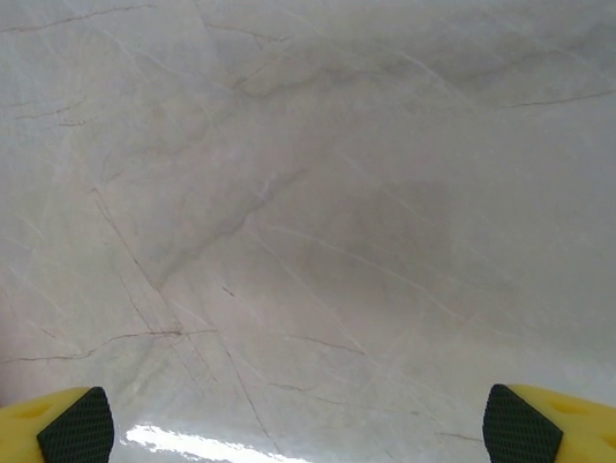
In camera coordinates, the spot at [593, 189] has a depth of 127 mm.
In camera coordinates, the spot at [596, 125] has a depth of 126 mm.
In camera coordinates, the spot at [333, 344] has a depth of 142 mm.
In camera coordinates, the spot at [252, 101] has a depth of 144 mm.
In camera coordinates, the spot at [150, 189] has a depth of 152 mm.
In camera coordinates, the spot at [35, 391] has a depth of 163 mm.
